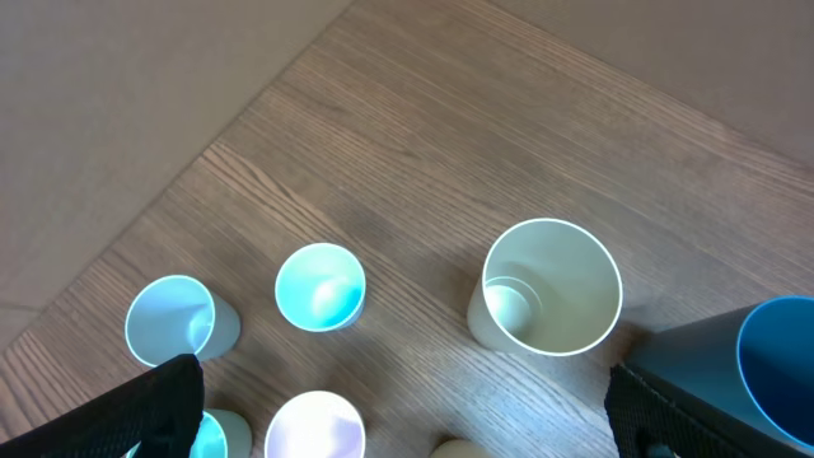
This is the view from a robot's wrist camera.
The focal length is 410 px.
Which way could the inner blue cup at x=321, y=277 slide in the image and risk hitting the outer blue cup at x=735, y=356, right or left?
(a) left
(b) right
b
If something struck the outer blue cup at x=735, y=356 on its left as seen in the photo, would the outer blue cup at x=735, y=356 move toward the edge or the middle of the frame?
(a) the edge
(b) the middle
a
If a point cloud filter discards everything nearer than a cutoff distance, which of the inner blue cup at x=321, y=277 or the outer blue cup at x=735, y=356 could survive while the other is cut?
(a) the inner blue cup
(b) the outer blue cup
a
